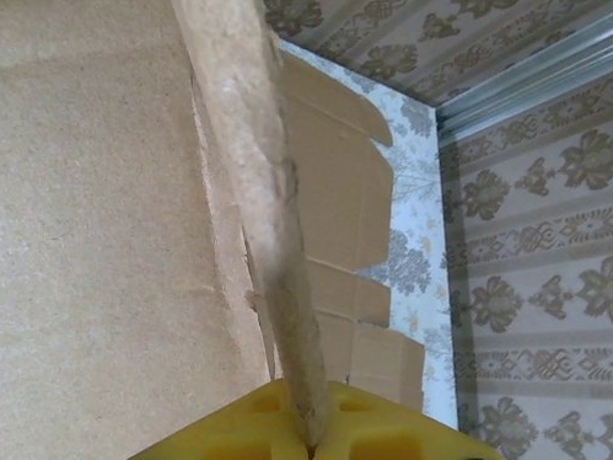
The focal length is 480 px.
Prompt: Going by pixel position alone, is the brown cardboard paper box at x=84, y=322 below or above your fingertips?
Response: above

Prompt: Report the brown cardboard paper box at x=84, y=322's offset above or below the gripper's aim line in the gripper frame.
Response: 2.4 centimetres down

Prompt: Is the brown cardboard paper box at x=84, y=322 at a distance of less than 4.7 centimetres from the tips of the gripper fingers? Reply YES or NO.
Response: NO

